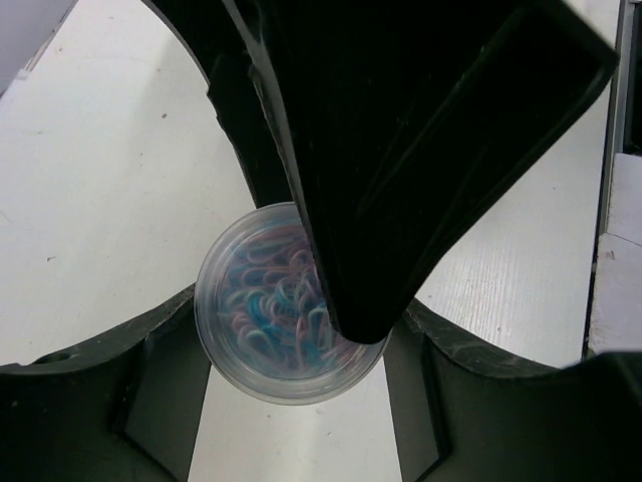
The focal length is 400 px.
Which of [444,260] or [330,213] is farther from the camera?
[444,260]

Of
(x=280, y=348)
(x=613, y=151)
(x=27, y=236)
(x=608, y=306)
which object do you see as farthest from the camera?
(x=27, y=236)

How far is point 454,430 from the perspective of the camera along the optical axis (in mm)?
69

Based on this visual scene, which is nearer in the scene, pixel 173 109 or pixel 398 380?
pixel 398 380

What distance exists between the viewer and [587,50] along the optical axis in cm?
6.9

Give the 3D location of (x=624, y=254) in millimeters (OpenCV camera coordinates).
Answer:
(285, 9, 357)

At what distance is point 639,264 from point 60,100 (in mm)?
668

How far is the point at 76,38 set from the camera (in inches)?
21.07

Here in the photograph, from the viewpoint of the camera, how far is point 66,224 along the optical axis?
1.426 ft

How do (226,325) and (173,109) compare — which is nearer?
(226,325)

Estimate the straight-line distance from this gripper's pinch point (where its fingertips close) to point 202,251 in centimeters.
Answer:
27.9

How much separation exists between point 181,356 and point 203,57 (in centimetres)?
11.1

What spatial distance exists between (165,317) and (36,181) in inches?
18.47

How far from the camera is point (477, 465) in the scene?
66 millimetres

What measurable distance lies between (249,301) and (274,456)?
0.893 feet

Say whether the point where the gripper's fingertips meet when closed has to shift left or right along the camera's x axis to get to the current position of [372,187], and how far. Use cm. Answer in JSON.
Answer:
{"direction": "right", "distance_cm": 1.8}

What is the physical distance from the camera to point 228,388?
1.170 ft

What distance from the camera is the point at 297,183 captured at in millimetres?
83

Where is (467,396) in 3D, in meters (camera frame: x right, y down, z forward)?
(0.025, 0.025, 0.063)

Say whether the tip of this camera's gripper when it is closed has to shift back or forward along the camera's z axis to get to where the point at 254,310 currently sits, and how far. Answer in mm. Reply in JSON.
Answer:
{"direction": "back", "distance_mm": 34}

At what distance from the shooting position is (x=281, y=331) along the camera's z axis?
0.114m

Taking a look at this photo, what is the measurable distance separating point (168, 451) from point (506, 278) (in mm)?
342

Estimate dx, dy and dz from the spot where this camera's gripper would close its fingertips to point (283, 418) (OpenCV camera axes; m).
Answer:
(-0.021, 0.135, 0.194)

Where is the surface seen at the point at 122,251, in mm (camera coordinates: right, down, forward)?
(-202, 7, 415)

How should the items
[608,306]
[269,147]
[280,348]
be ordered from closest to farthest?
[280,348], [269,147], [608,306]

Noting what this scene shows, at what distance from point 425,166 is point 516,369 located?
0.043 meters

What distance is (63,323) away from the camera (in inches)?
15.54
